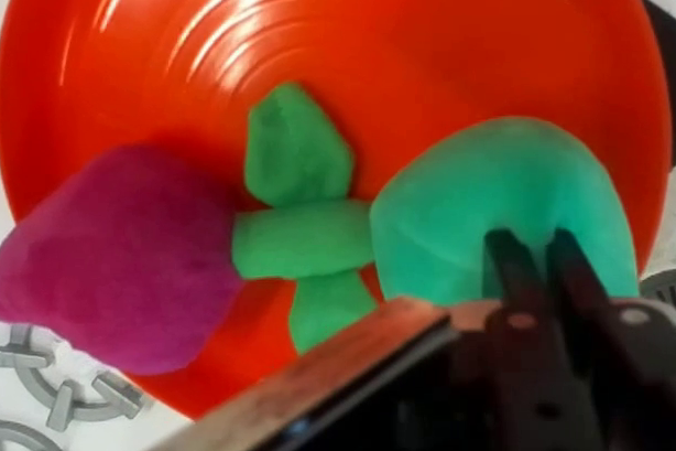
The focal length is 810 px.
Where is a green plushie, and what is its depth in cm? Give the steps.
Position in the image: (512, 174)
Edges: (370, 216), (622, 204)
Size in pixels = sqrt((622 - 370)^2 + (216 - 204)^2) = 252 px
Real size: about 5.7 cm
Depth = focal length * real size / size in pixels = 810 * 5.7 / 252 = 18.3 cm
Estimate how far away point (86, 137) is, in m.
0.240
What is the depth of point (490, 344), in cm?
12.3
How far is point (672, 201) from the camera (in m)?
1.065
